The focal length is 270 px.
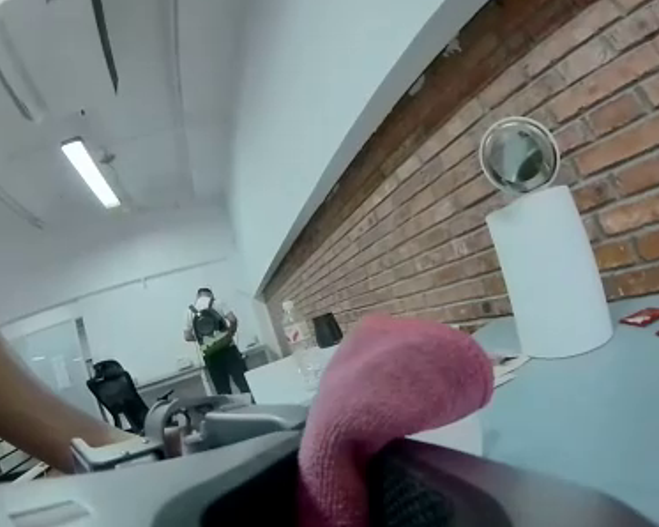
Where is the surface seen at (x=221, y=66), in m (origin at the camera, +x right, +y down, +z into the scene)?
(-0.905, -1.683, 1.966)

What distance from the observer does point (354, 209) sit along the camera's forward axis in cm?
114.1

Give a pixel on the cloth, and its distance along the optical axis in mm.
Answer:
[380,421], 76 mm

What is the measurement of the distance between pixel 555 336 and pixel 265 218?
6.309 feet

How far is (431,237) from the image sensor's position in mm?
777

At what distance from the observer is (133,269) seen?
329.1 cm

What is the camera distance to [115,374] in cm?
173.4

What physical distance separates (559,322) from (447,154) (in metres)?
0.539

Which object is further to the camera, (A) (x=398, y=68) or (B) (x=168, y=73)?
(B) (x=168, y=73)

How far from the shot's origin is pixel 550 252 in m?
0.274

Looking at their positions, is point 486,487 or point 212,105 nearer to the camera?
point 486,487

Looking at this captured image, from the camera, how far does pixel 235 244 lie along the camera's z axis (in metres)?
3.880

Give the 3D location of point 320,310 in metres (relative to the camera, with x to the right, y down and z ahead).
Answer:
(-0.060, 0.311, 1.761)

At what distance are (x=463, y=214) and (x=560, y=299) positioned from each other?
16.96 inches

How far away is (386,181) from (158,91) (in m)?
2.331

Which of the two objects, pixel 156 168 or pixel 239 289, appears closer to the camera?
pixel 156 168

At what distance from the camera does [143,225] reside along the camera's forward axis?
3502 mm

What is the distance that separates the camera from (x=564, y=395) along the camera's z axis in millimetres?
190
